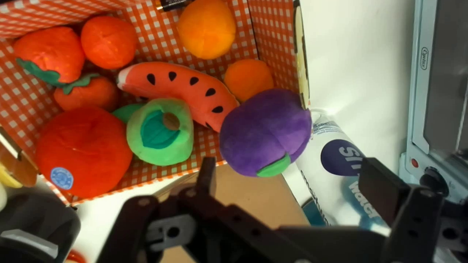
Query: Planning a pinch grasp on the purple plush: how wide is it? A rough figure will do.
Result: 8 cm.
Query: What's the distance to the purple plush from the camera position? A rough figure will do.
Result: 21 cm.
